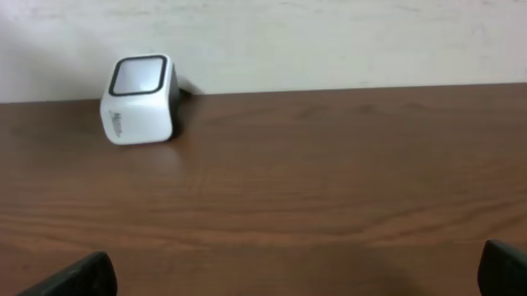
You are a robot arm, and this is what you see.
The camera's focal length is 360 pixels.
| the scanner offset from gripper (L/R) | 0.192m to the left |
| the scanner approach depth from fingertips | 0.373m |
